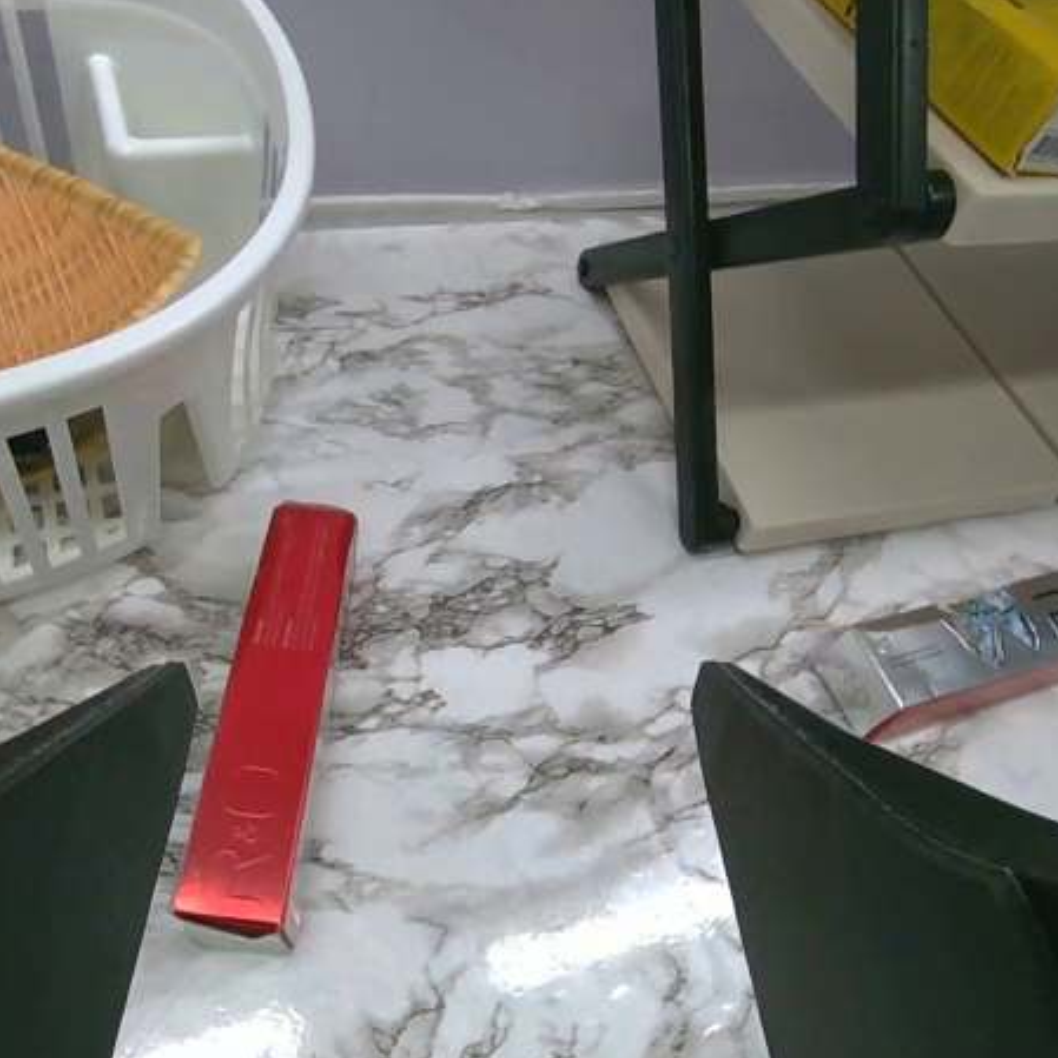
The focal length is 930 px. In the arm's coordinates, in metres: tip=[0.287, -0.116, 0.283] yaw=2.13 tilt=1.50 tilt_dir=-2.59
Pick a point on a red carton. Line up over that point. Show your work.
Red carton: pixel (234, 898)
Going straight down, the gripper lands at: (353, 1006)
Offset right in the picture ~ -0.047 m
Offset up in the picture ~ 0.026 m
Picture right, in the arm's axes = (cos(yaw), sin(yaw)) = (cos(2.13), sin(2.13)) = (-0.531, 0.848)
Picture up, in the arm's axes = (-sin(yaw), cos(yaw)) = (-0.848, -0.531)
Move = offset right * picture right + offset up * picture up = -0.047 * (-0.531, 0.848) + 0.026 * (-0.848, -0.531) = (0.003, -0.054) m
Goal = tip + move = (0.287, -0.116) + (0.003, -0.054) = (0.290, -0.170) m
Distance to move = sqrt(0.003**2 + (-0.054)**2) = 0.054 m
Lined up to begin with (within 0.02 m)? 0.054 >= 0.02, so no
